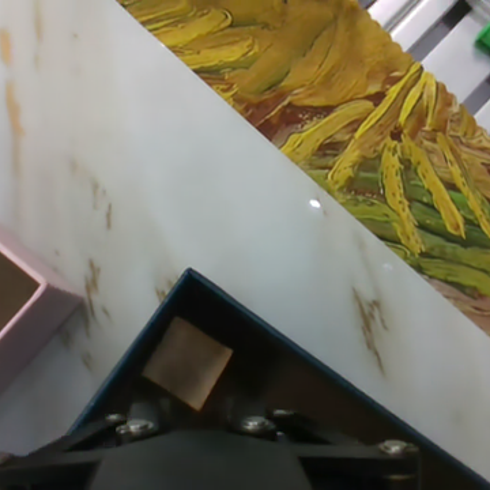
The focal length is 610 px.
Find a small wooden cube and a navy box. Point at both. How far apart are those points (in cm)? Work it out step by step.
Small wooden cube: at (187, 365), depth ≈ 28.9 cm
Navy box: at (260, 362), depth ≈ 29.9 cm
Gap in the image plane ≈ 3.5 cm
Depth gap = 29.9 - 28.9 = 1.0 cm
Total distance = √(gap in the image plane² + depth gap²) = √(3.5² + 1.0²) = 3.6 cm
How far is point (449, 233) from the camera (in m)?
0.31
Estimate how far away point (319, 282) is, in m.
0.31
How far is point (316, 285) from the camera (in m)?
0.31
